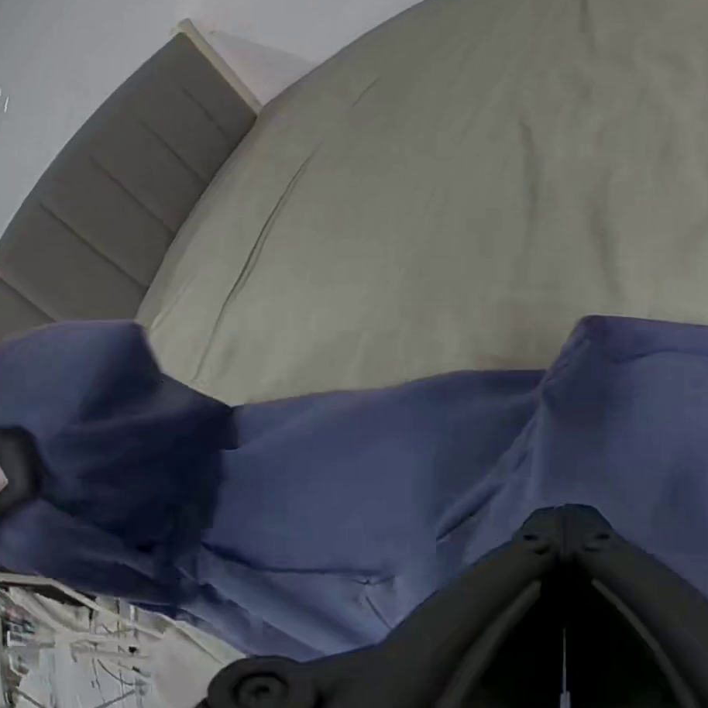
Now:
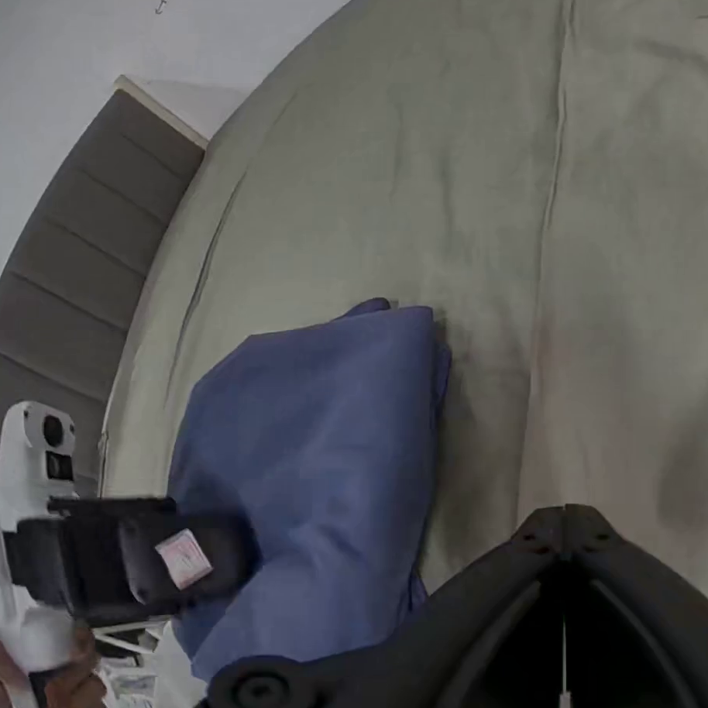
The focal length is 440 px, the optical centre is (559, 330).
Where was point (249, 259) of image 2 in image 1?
[318, 252]
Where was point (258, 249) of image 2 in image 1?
[332, 245]
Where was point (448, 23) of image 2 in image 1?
[579, 48]
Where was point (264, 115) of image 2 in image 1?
[337, 92]
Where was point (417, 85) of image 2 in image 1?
[549, 109]
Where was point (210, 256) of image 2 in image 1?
[262, 234]
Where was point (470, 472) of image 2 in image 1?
hidden
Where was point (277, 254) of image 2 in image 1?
[361, 259]
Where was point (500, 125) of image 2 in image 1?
[667, 188]
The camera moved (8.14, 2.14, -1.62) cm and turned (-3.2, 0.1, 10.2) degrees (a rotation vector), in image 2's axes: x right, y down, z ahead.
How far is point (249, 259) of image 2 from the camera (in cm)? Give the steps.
In image 1: (318, 252)
Lens distortion: too large to triangulate
Depth by eye ≈ 36.1 cm
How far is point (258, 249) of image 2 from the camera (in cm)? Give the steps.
In image 1: (332, 245)
Lens distortion: too large to triangulate
Depth by eye ≈ 35.5 cm
